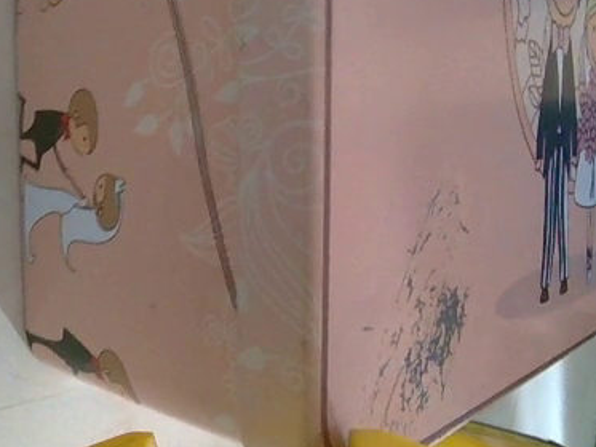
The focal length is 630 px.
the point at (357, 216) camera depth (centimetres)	9.4
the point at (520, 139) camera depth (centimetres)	14.2
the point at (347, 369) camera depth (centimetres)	9.5
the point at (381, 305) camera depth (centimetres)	10.1
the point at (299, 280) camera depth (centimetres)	8.9
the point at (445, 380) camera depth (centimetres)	12.1
